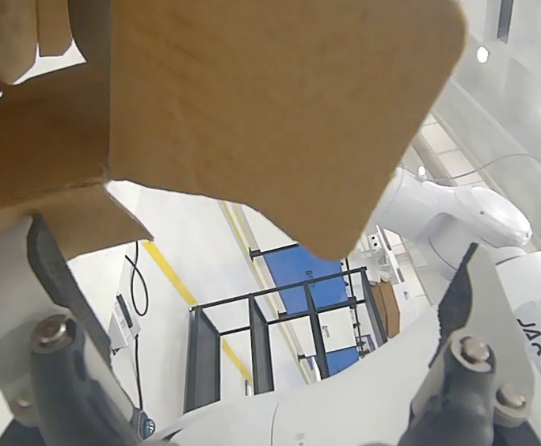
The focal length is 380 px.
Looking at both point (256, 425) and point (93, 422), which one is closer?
point (93, 422)

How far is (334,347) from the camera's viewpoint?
3816mm

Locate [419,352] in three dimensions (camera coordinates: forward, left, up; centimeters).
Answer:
(41.1, -16.4, -14.3)

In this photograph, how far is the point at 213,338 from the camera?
2.373m

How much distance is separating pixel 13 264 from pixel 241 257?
3776 mm

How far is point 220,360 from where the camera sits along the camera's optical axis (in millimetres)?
2373

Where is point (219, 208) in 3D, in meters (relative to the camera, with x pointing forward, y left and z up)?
(3.559, 0.473, 0.132)

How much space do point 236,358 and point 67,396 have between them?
2928mm

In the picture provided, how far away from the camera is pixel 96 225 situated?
0.110m

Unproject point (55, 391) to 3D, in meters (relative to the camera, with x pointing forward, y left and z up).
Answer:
(0.068, 0.040, -0.031)

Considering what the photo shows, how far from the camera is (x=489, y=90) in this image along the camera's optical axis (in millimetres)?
4660

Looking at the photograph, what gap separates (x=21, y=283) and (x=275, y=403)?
1.602 ft

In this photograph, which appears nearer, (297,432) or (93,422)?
(93,422)

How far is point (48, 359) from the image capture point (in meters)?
0.073

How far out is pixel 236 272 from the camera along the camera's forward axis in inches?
138.87

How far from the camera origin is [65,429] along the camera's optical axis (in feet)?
0.211

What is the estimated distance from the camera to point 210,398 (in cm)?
209.4

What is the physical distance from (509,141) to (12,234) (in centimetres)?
543.8

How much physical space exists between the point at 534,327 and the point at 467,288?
0.308m

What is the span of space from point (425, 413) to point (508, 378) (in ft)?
0.070
